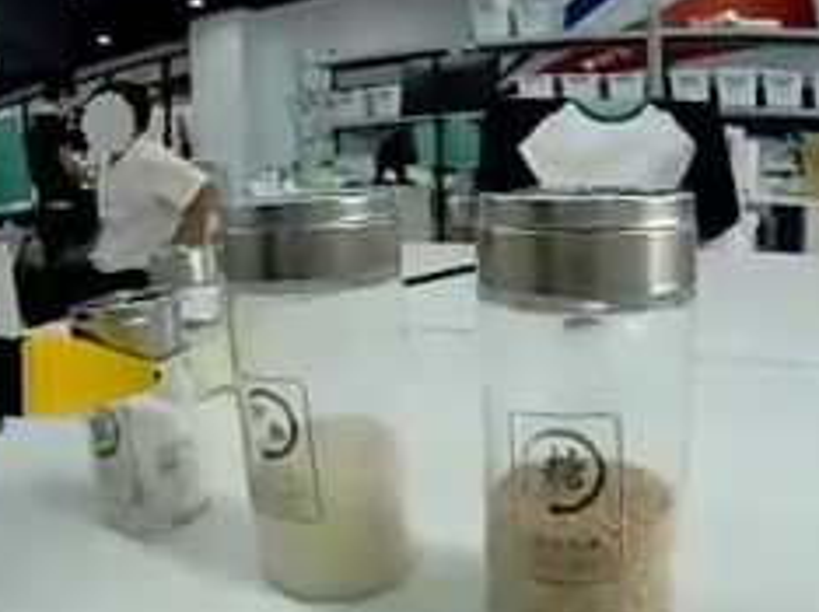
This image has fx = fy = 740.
**If the goal is to get the seasoning bottle at (152, 480) farther from the photo's vertical midline, should I tap its right or left side?
A: left
B: right**
B

**With a gradient filter shading the lower part of the frame, which of the ribbed steel cap at (558, 250) or the seasoning bottle at (152, 480) receives heavier shading?
A: the seasoning bottle
B: the ribbed steel cap**
A

